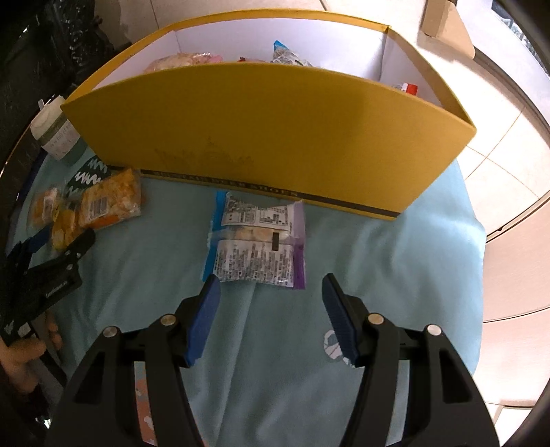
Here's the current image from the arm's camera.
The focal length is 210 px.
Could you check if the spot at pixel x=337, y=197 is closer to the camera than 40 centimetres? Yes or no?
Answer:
Yes.
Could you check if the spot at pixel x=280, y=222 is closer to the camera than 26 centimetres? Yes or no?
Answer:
Yes.
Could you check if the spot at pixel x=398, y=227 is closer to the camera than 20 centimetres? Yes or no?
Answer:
Yes.
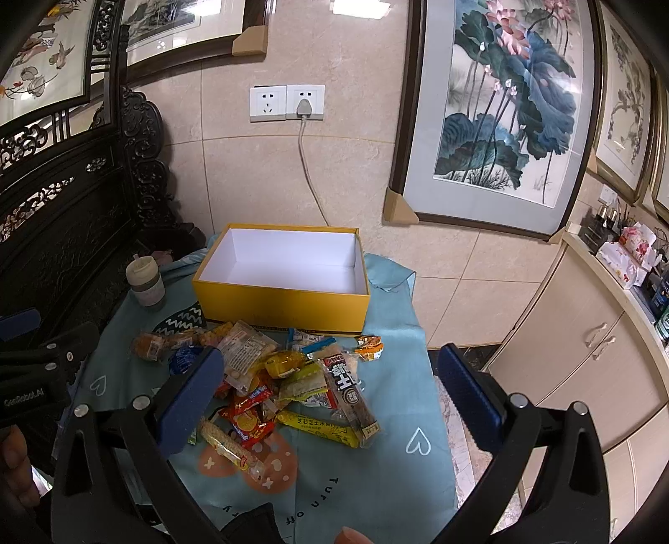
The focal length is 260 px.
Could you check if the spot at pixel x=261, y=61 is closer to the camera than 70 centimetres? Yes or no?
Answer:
Yes.
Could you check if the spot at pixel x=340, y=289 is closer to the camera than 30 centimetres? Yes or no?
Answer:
No.
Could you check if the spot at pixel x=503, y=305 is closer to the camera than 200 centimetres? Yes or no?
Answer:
Yes.
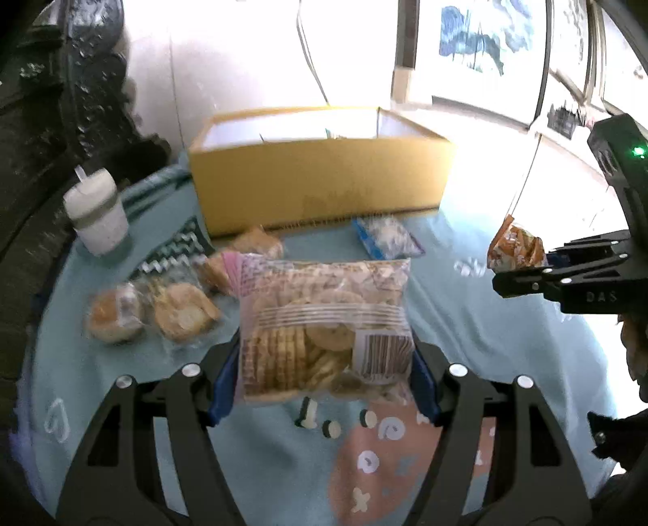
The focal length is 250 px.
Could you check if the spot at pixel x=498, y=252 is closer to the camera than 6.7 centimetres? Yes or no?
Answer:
No.
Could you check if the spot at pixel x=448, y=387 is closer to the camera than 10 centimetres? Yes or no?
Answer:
Yes.
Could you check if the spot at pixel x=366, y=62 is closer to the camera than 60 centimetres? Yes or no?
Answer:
Yes.
